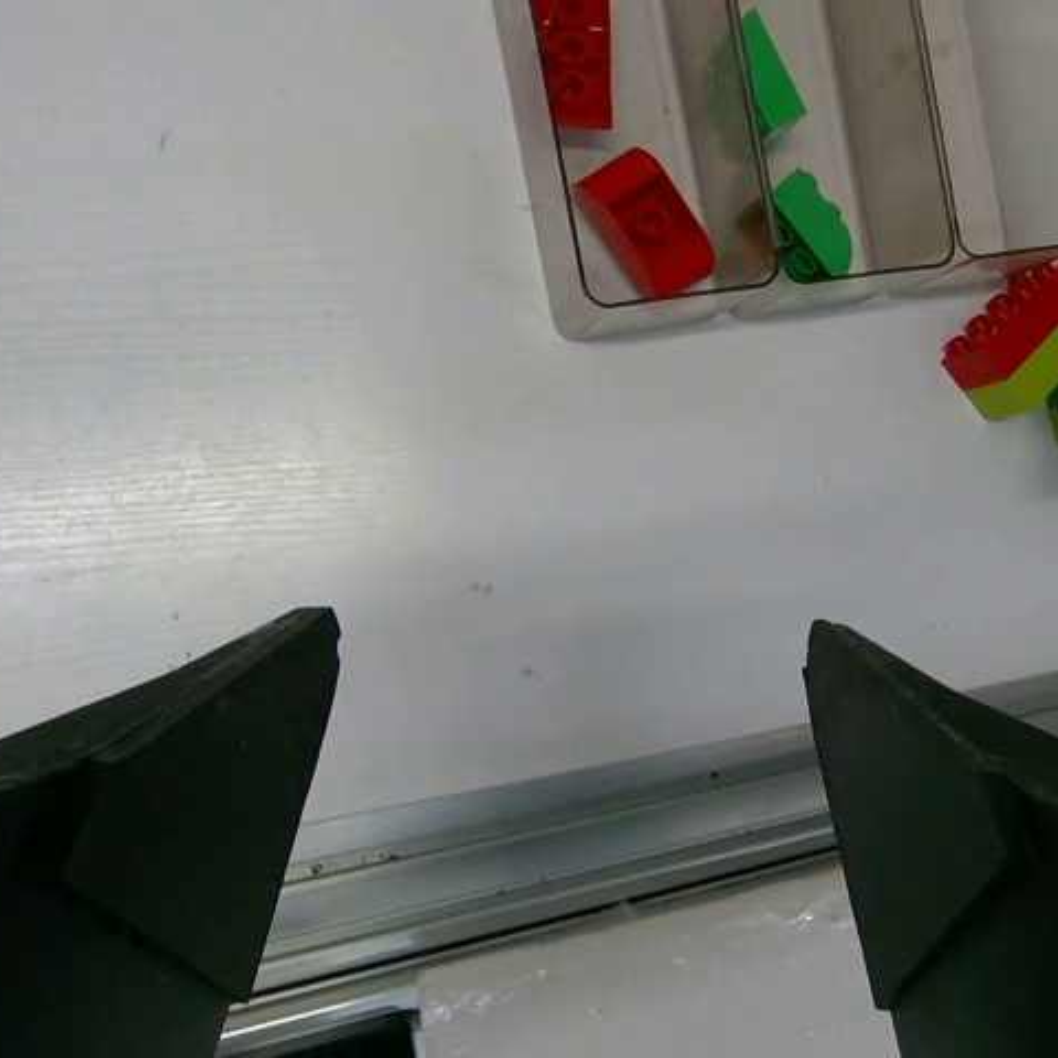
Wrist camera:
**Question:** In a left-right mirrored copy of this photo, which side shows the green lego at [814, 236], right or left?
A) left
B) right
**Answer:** A

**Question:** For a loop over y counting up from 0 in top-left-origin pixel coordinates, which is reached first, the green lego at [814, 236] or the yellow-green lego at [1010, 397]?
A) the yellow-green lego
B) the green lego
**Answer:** B

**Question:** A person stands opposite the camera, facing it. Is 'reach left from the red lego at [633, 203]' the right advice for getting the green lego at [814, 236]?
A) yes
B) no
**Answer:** A

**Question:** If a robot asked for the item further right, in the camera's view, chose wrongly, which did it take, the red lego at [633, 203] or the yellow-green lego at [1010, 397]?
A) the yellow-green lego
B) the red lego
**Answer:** B

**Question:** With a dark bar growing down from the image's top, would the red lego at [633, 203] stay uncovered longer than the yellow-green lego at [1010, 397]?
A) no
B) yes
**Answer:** A

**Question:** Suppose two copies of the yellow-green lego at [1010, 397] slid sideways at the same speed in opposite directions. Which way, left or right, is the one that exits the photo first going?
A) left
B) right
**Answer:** B

